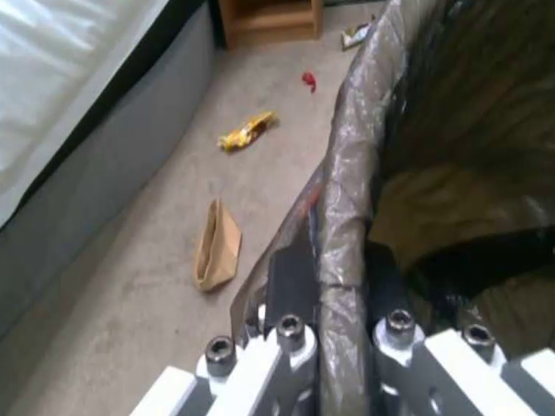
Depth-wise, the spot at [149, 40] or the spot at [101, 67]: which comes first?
The spot at [101, 67], it seems.
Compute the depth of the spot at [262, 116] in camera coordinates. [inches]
That's 43.6 in.
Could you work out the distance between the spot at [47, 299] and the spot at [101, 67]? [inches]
My estimate is 14.8 in.
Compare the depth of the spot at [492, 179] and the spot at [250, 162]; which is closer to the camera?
The nearer one is the spot at [492, 179].
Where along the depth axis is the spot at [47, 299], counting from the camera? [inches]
Approximately 29.4 in.
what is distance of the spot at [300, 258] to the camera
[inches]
It's 4.9 in away.
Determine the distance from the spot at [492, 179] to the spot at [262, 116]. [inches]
The distance is about 36.7 in.
